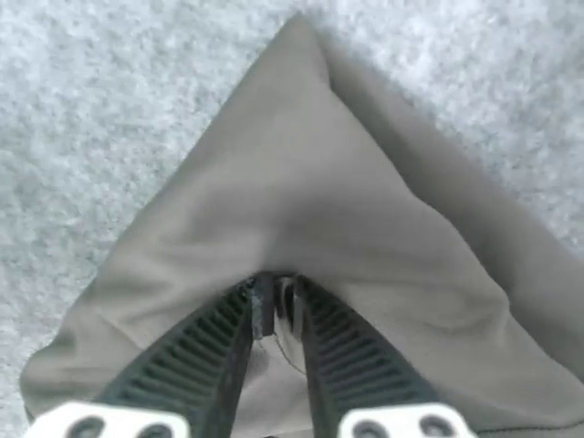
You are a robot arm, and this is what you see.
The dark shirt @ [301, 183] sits 10.9 cm from the camera.
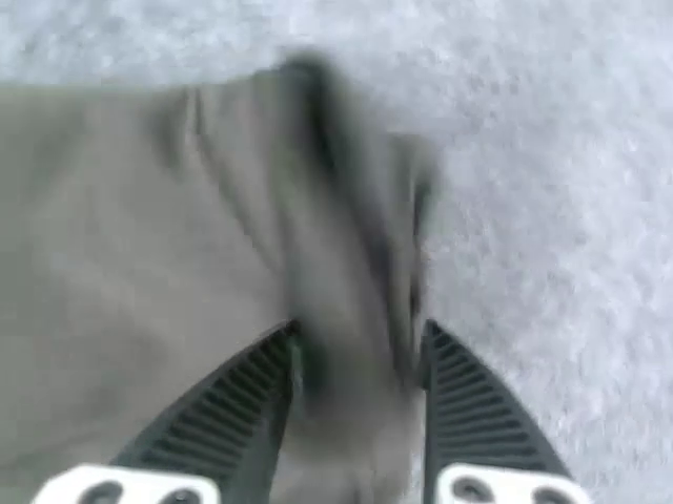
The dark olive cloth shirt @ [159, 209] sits 13.8 cm from the camera.
